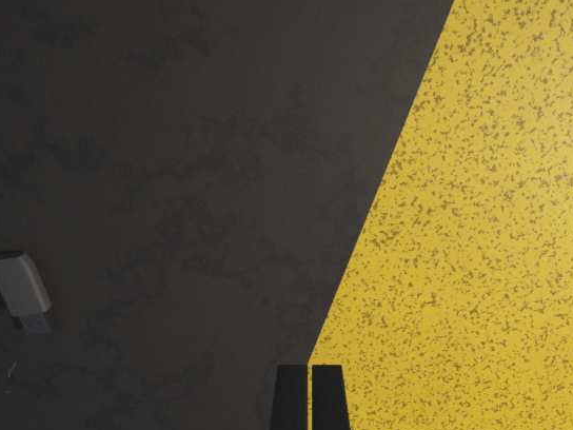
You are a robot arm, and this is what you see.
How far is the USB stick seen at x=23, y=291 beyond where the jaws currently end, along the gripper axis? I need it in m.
0.099 m
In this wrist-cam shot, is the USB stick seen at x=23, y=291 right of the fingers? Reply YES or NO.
NO
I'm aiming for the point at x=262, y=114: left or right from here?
left
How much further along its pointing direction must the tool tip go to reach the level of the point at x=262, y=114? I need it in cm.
13.0 cm
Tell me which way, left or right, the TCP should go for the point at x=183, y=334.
left
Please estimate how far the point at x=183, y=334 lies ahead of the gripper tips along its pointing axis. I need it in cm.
10.0 cm
